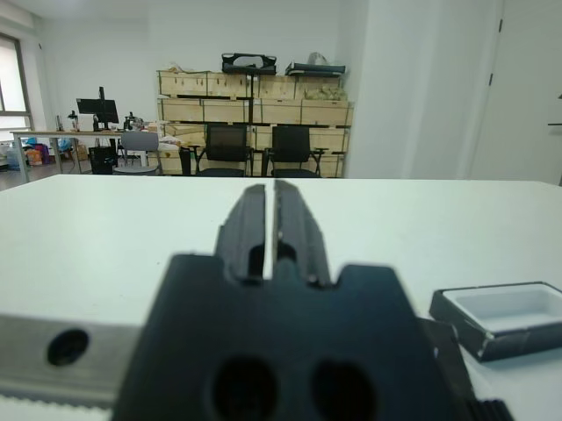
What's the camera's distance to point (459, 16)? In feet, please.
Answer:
Around 7.7 feet
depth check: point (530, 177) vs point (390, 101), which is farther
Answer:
Point (390, 101)
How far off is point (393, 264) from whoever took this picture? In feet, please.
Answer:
Around 0.9 feet
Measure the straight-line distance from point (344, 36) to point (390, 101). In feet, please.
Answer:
Around 3.4 feet
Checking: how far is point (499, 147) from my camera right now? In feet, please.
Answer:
Around 7.3 feet
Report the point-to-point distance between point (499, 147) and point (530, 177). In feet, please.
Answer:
Around 1.4 feet
